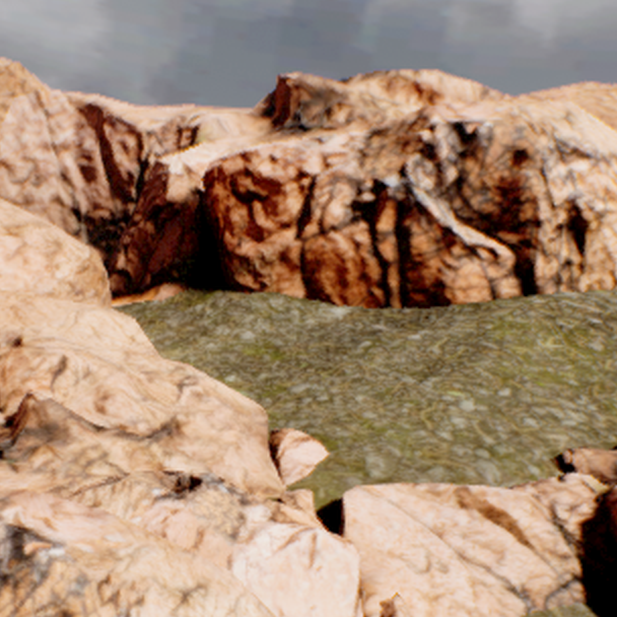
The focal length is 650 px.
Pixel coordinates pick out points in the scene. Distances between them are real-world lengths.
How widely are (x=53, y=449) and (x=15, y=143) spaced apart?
66121 mm

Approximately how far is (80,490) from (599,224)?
44391mm

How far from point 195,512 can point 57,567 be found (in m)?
6.29

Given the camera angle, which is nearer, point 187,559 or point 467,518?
point 187,559

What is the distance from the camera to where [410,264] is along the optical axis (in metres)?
50.0

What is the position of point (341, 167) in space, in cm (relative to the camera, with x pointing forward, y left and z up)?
(5271, -203, 1028)

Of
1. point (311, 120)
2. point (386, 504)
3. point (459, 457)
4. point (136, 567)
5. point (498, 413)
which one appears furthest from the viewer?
point (311, 120)

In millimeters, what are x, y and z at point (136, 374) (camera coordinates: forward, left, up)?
(30877, 8461, -3221)

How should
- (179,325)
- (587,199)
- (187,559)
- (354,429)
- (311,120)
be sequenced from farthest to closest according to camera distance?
(311,120) > (587,199) > (179,325) > (354,429) > (187,559)

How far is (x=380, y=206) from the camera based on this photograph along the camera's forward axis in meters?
50.1

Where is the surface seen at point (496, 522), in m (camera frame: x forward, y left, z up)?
(24.74, -6.82, -8.04)

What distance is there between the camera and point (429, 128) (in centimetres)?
5257

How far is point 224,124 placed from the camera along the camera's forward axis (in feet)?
235

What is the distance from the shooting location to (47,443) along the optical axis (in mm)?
22270

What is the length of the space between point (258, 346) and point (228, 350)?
2.10 metres

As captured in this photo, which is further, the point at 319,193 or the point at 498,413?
the point at 319,193

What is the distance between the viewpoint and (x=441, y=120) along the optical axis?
53.0 meters

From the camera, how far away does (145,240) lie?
201 ft

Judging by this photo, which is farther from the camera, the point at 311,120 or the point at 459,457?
the point at 311,120

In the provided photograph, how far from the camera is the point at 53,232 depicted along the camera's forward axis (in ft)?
152

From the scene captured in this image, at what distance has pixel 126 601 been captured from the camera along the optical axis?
12.2 metres

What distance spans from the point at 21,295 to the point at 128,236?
80.7 feet

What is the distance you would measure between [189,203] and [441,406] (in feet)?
114
